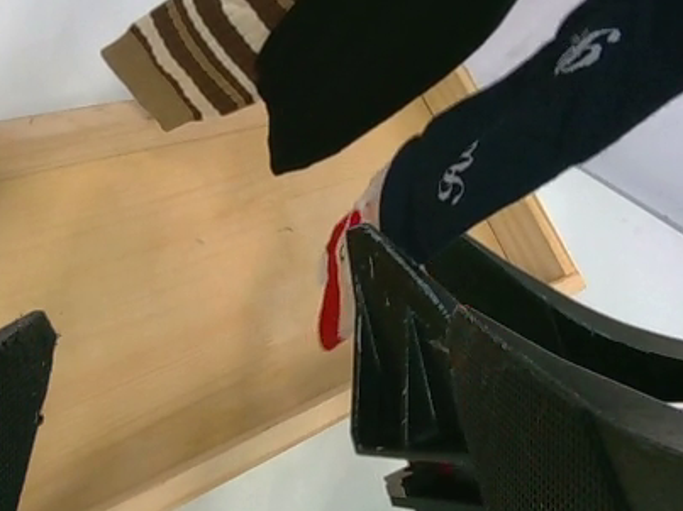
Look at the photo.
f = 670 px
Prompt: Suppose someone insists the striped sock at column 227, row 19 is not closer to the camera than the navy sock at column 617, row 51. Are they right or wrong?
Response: right

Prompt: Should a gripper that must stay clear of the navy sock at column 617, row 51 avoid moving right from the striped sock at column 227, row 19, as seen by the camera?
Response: yes

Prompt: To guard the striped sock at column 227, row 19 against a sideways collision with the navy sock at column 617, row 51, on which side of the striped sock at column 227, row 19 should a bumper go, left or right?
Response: right

